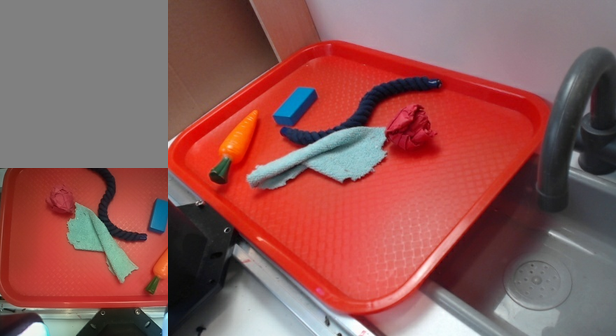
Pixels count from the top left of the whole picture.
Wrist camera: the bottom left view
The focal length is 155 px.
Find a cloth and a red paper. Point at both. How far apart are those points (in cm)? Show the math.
Cloth: at (99, 242), depth ~ 27.8 cm
Red paper: at (61, 198), depth ~ 26.1 cm
Gap in the image plane ~ 9.8 cm
Depth gap = 27.8 - 26.1 = 1.7 cm
Distance = sqrt(gap in the image plane**2 + depth gap**2) = sqrt(9.8**2 + 1.7**2) = 9.9 cm
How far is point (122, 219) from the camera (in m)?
0.289
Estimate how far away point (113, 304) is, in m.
0.261
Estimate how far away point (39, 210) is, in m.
0.289
